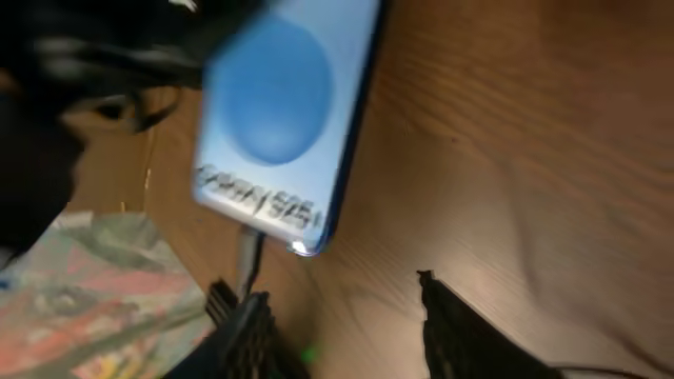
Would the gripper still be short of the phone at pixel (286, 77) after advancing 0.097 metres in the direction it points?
no
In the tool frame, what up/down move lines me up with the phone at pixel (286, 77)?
up: 5.6 centimetres
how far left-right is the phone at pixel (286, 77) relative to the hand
left: 1.8 centimetres
